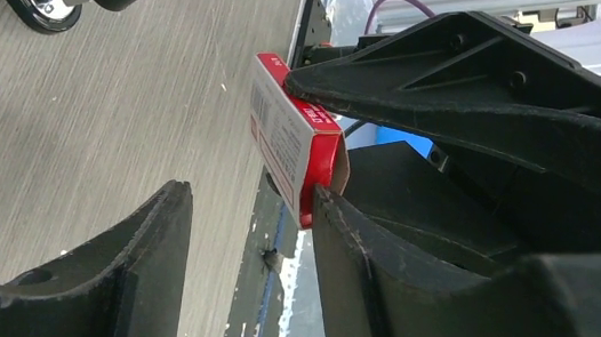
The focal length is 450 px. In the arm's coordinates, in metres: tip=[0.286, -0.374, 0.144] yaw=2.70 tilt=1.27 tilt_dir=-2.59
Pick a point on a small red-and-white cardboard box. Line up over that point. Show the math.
Small red-and-white cardboard box: at (299, 139)
Going straight down, the gripper lands at: (13, 179)
Gap right in the image ≈ 0.001 m
Gap up in the image ≈ 0.016 m
Image right, in the arm's axes = (cos(yaw), sin(yaw)) = (cos(2.70), sin(2.70)) = (-0.904, 0.427)
Image up, in the arm's axes = (-sin(yaw), cos(yaw)) = (-0.427, -0.904)
Move = gap right · image right + gap up · image up = 0.001 · (-0.904, 0.427) + 0.016 · (-0.427, -0.904) = (-0.008, -0.014) m
Target = tip + move = (0.286, -0.374) + (-0.008, -0.014) = (0.278, -0.388) m
Distance to move = √((-0.008)² + (-0.014)²) = 0.016 m
Lined up to begin with (within 0.02 m)? 0.016 < 0.02, so yes
